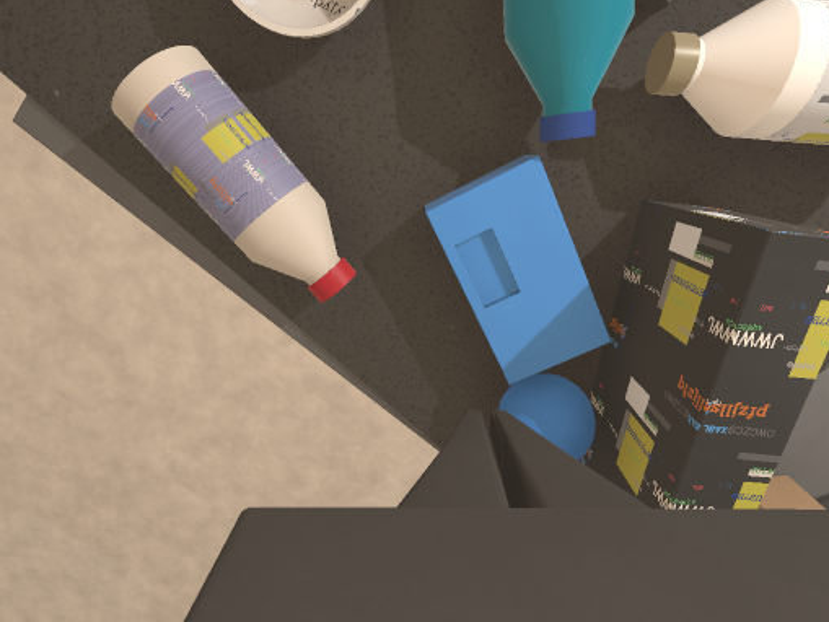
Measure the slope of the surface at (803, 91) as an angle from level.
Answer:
23 degrees.
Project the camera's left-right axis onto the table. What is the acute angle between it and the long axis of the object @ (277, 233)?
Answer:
52 degrees.
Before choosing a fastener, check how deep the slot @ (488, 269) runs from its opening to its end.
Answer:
0.006 m.
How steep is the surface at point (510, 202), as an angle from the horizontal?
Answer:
0 degrees.
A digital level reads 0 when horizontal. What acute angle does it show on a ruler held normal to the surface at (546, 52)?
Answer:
42 degrees.
